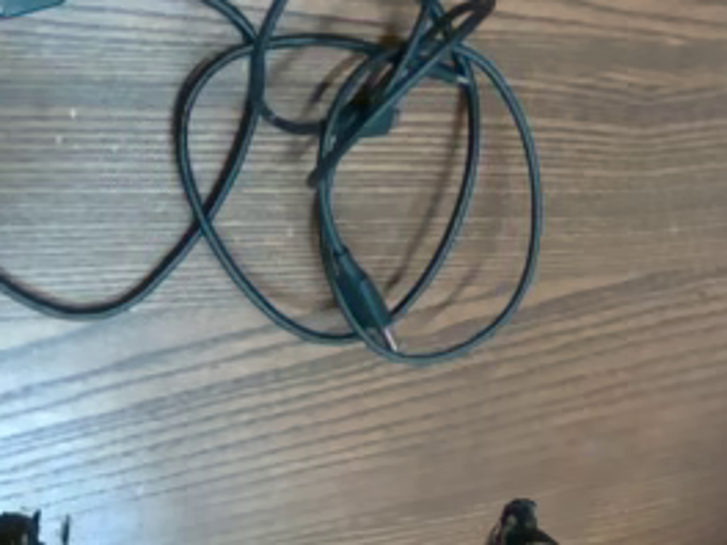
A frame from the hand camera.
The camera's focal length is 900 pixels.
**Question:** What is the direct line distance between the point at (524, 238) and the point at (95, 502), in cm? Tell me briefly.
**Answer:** Around 21.8 centimetres.

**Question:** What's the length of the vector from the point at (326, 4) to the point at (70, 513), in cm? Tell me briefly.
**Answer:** approx 22.9 centimetres

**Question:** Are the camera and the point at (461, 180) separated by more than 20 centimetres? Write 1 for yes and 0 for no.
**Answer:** 1

